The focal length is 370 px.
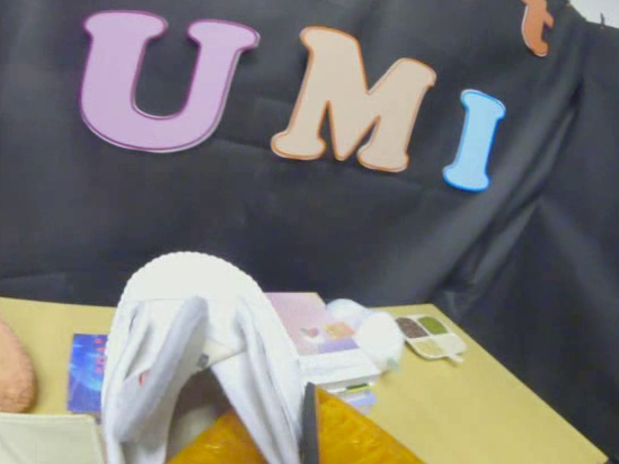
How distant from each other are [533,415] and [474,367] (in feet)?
0.63

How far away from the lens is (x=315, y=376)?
0.44 m

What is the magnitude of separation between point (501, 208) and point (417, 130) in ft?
1.39

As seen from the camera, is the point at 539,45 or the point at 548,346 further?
the point at 548,346

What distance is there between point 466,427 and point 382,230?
0.57 m

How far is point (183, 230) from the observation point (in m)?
0.73

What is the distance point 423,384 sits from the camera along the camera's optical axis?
61.7 centimetres

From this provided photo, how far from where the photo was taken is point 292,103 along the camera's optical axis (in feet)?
2.30

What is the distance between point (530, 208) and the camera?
110.0 cm

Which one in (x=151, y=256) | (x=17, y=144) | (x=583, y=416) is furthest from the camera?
(x=583, y=416)

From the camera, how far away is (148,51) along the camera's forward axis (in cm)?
55.4

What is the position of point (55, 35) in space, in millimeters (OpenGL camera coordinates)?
(-455, 424, -460)

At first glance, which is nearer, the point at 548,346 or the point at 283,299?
the point at 283,299

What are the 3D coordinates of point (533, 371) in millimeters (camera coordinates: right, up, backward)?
(787, -540, -1028)

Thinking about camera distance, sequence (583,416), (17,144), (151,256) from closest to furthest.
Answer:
(17,144), (151,256), (583,416)

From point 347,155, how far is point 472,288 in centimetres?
66.0

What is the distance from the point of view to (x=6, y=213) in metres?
0.55

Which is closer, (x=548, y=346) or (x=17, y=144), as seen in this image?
(x=17, y=144)

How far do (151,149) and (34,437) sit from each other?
587 millimetres

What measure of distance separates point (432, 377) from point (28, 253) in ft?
2.85

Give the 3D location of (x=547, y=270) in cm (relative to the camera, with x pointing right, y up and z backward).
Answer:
(79.7, -13.8, -104.9)

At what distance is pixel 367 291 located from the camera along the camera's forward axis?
0.97m

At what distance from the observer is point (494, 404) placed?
0.57 metres
